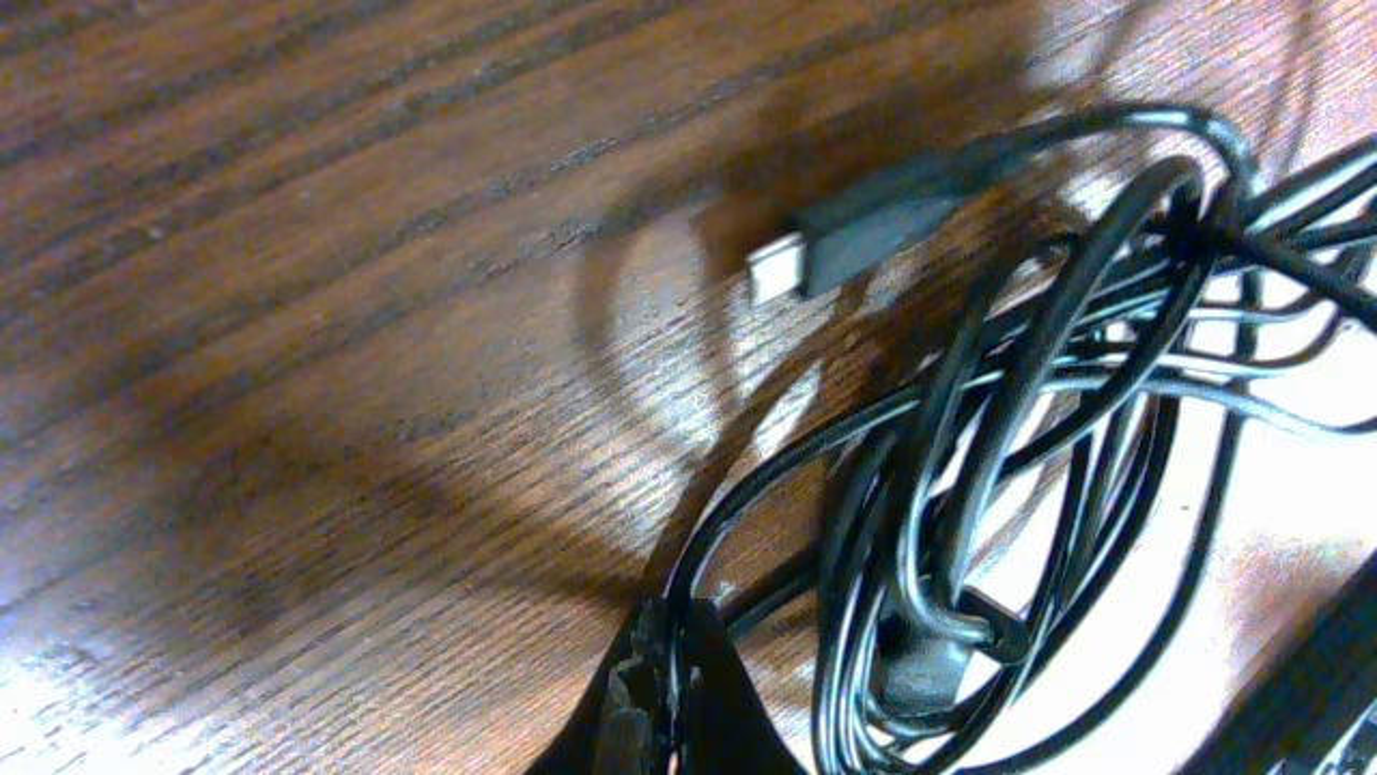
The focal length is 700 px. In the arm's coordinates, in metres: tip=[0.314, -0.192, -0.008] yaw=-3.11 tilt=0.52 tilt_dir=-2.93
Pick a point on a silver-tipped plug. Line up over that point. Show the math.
Silver-tipped plug: at (807, 255)
Going straight down, the gripper lands at: (663, 610)
Gap right in the picture ≈ 0.019 m
Gap up in the picture ≈ 0.049 m
Picture right, in the arm's axes = (cos(yaw), sin(yaw)) = (cos(-3.11), sin(-3.11)) = (-1.000, -0.032)
Picture up, in the arm's axes = (-sin(yaw), cos(yaw)) = (0.032, -1.000)
Move = gap right × picture right + gap up × picture up = 0.019 × (-1.000, -0.032) + 0.049 × (0.032, -1.000) = (-0.017, -0.050) m
Target = tip + move = (0.314, -0.192) + (-0.017, -0.050) = (0.297, -0.242) m
Distance to move = √((-0.017)² + (-0.050)²) = 0.053 m
Lined up before moving (within 0.02 m)? 0.053 ≥ 0.02, so no
